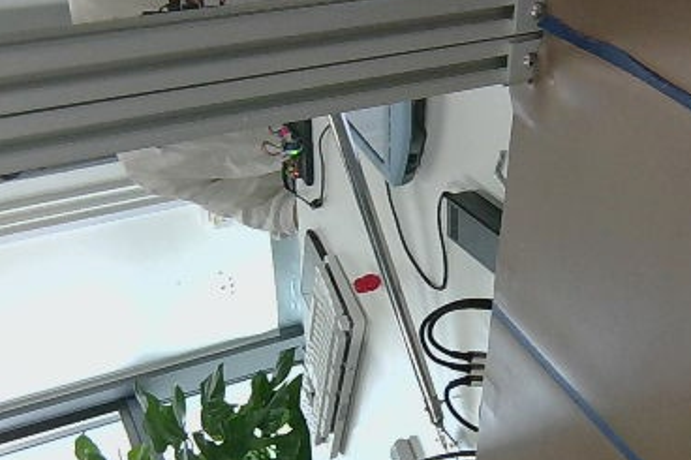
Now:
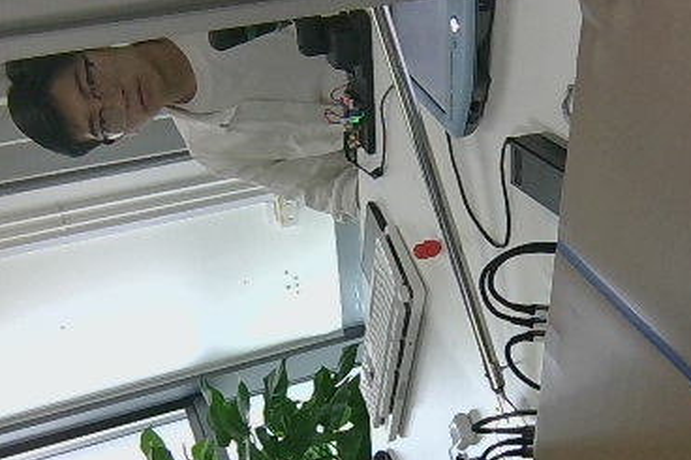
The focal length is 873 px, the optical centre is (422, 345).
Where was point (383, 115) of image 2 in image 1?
[322, 150]
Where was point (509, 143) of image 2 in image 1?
[446, 199]
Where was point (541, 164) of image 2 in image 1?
[477, 224]
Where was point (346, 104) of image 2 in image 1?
[284, 136]
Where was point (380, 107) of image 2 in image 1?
[318, 144]
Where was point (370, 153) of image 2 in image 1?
[309, 183]
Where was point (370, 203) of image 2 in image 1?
[310, 231]
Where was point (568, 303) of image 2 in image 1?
[503, 362]
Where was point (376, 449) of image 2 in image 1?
out of view
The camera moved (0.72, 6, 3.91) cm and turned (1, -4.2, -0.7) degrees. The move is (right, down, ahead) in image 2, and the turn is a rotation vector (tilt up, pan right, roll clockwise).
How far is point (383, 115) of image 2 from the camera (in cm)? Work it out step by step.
Same point in image 1: (322, 150)
Lens distortion: small
With the camera's turn undone = (322, 150) rotated by (-1, 4.2, 0.7) degrees = (389, 166)
Shift in y = 166 - 115 = 51 px
Pixels from centre = 166 - 345 = -179 px
Depth = (focal length * move down - pixels from centre * move ahead) / shift = (873 * 6 - (-179) * 3.91) / 51 = (5238 - (-699.89)) / 51 = 5937.89 / 51 = 116.4 cm
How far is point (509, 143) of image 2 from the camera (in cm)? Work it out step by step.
Same point in image 1: (446, 199)
Lens distortion: small
With the camera's turn undone = (446, 199) rotated by (-1, 4.2, 0.7) degrees = (512, 215)
Shift in y = 215 - 143 = 72 px
Pixels from centre = 215 - 345 = -130 px
Depth = (focal length * move down - pixels from centre * move ahead) / shift = (873 * 6 - (-130) * 3.91) / 72 = (5238 - (-508.3)) / 72 = 5746.3 / 72 = 79.8 cm
